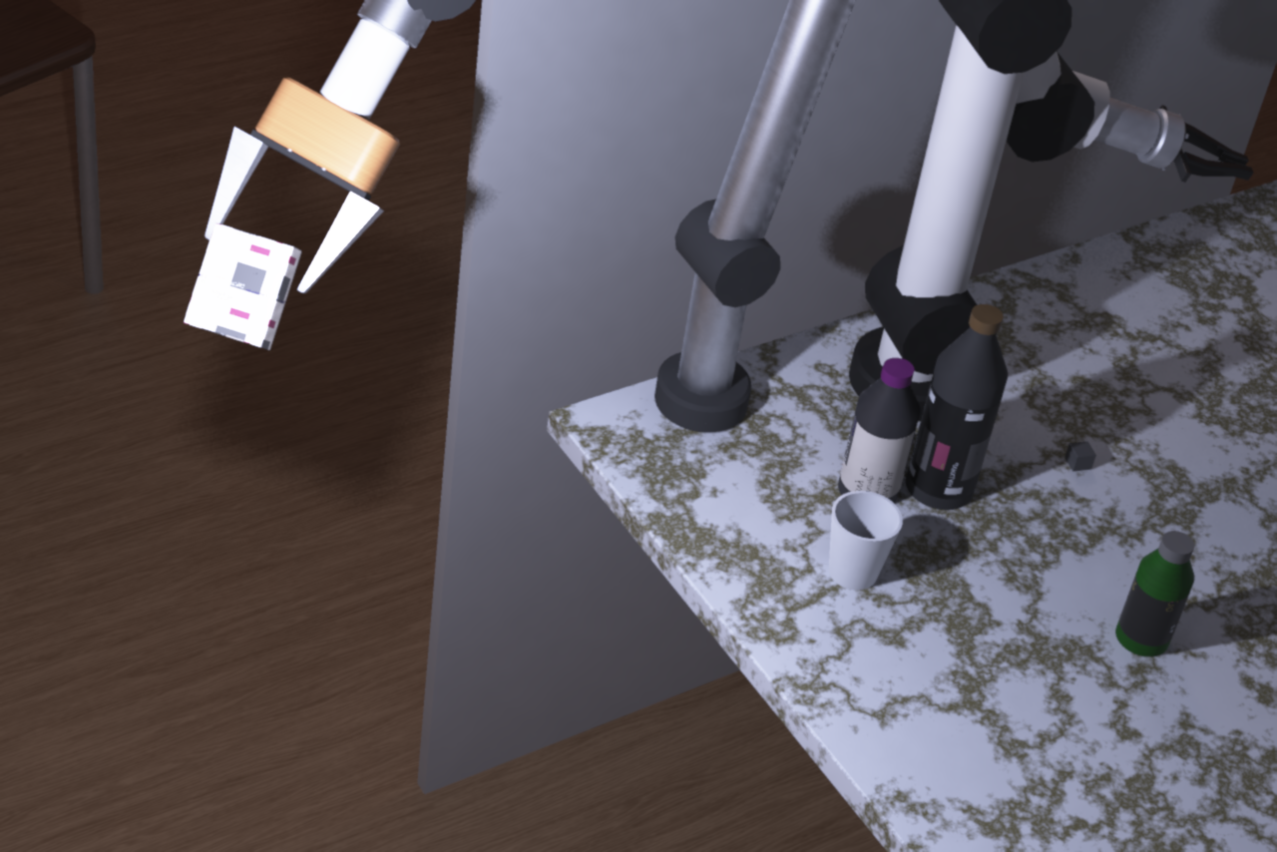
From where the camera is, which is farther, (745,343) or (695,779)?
(695,779)

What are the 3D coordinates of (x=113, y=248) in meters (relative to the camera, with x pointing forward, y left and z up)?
(3.710, 0.836, 0.282)

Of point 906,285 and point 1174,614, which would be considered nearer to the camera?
point 1174,614

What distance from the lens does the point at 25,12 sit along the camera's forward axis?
335.9 cm

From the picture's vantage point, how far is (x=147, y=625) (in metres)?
3.130

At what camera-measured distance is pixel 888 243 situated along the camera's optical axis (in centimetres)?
276.2

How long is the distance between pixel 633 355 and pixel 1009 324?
0.422 meters

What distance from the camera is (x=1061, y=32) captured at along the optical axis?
2.123 meters

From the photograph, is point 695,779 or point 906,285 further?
point 695,779

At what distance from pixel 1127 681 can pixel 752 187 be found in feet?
1.903

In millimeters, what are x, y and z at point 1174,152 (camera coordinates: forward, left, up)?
(2344, -539, 275)

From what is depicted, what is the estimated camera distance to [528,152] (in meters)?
2.342

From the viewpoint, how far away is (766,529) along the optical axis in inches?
89.31

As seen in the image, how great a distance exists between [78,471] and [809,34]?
1616 millimetres

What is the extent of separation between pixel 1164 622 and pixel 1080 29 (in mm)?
833

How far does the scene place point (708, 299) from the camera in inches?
89.48

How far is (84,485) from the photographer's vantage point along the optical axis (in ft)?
10.865

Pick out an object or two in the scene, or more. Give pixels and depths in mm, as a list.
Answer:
- bottle (959, 415): 2236 mm
